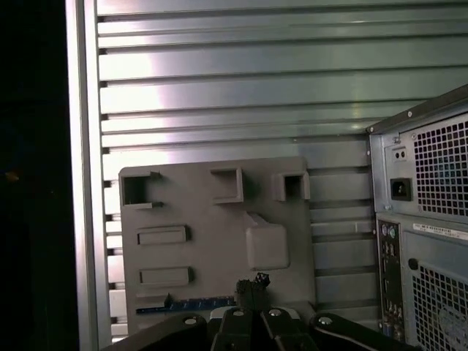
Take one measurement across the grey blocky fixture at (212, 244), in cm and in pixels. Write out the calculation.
Real size ≈ 21.7 cm
Endpoints: (123, 250), (310, 238)
Size in the image = sqrt((310 - 123)^2 + (250 - 238)^2) = 187 px
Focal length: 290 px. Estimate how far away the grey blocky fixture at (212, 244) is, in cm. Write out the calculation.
Distance from the camera = focal length * real size / size in the image = 290 * 21.7 / 187 = 33.7 cm
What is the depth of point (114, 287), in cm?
33.8
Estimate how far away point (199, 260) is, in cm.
33.2
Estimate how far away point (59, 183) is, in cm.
112.0
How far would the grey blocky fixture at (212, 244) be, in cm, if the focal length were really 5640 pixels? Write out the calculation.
Distance from the camera = focal length * real size / size in the image = 5640 * 21.7 / 187 = 654.5 cm
